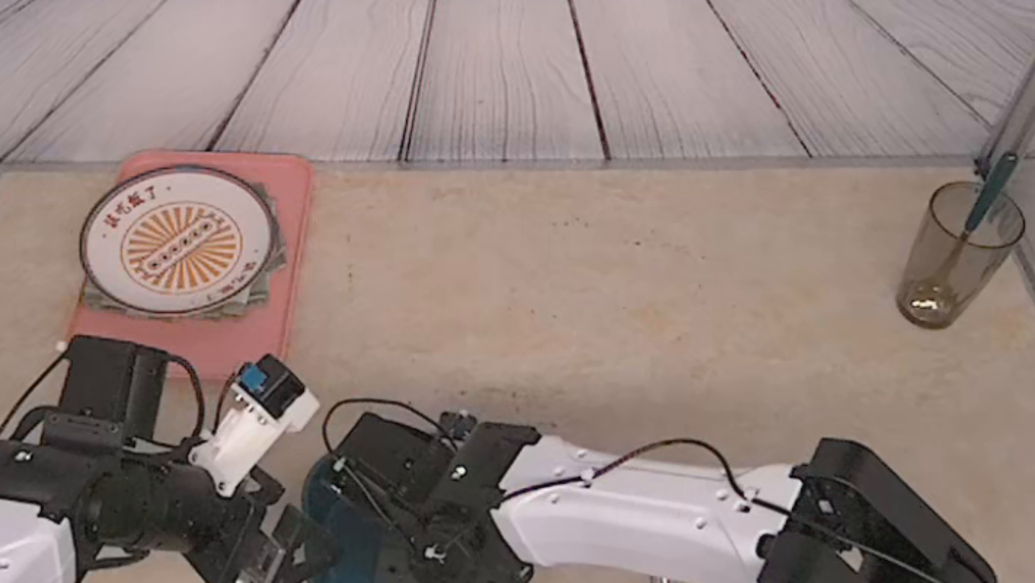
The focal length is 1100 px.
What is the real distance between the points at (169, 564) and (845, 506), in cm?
43.1
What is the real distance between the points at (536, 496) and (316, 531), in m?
0.186
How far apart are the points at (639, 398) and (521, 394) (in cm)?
11.1
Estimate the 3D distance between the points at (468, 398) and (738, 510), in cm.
51.5
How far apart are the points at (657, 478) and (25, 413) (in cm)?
37.4
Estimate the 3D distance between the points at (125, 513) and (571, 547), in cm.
25.6
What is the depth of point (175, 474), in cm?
72.2
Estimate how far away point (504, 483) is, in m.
0.649
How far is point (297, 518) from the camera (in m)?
0.721
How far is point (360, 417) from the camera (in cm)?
74.7
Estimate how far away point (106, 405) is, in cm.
66.3
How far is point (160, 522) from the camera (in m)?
0.695
